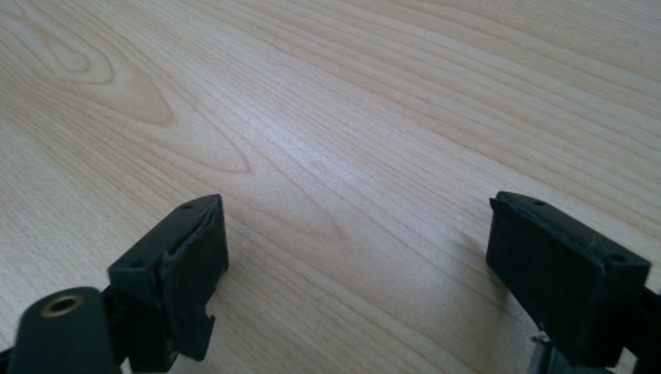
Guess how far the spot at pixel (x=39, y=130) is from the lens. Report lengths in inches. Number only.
5.8
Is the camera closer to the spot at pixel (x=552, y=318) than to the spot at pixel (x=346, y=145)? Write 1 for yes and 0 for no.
1
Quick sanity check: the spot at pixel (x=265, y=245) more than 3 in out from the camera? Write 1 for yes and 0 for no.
1
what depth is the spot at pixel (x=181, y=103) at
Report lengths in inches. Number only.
5.9
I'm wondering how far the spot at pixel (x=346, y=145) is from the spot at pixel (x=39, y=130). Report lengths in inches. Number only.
5.3
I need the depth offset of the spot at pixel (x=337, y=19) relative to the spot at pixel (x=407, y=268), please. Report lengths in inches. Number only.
1.7
